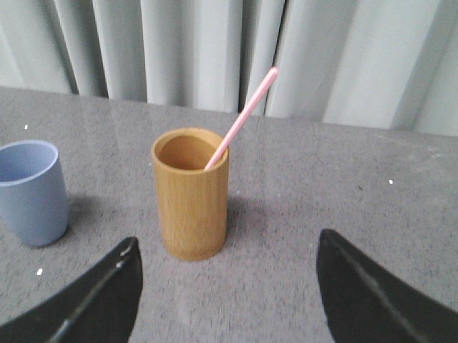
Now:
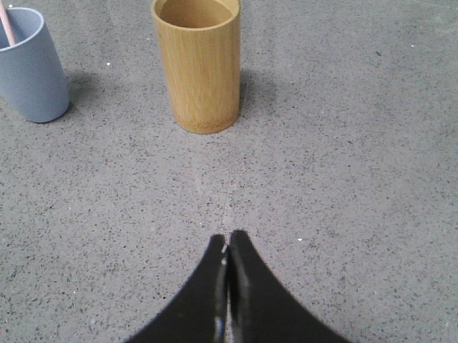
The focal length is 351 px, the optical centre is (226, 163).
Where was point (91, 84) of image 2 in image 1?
[91, 207]
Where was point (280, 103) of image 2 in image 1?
[270, 234]
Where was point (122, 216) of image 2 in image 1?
out of view
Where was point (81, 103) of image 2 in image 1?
[79, 227]
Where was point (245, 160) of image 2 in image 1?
[236, 295]
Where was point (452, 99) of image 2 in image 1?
[433, 237]
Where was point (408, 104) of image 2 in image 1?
[391, 241]
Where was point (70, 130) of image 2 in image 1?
[63, 255]
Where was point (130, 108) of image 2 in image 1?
[125, 233]
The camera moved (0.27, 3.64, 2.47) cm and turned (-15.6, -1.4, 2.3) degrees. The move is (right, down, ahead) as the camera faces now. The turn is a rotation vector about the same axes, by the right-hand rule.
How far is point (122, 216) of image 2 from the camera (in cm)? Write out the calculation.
Match in image 1: out of view, so can't triangulate
Estimated depth ≈ 33.3 cm
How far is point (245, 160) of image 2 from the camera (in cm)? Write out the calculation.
Match in image 1: (236, 295)
Lens distortion: small
Without the rotation = (236, 295) rotated by (15.6, 1.4, -2.3) degrees = (247, 193)
Disparity in y = 193 − 160 = 33 px
Pixels from centre = 193 − 163 = 30 px
Depth = (focal length × move down − pixels from centre × move ahead) / disparity = (351 × 3.64 − 30 × 2.47) / 33 = (1277.64 − 74.1) / 33 = 1203.54 / 33 = 36.5 cm
